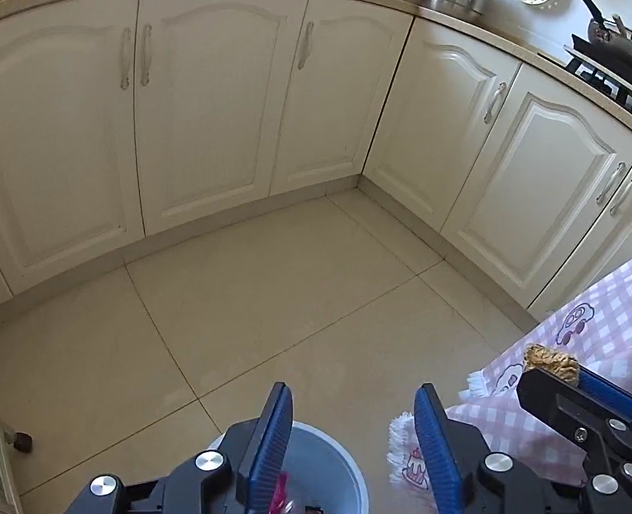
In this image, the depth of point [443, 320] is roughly 1.067 metres.
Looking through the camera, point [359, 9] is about 0.875 metres away.
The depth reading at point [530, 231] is 0.967 metres.
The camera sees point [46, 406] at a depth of 0.635 metres.
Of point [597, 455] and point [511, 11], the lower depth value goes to point [597, 455].
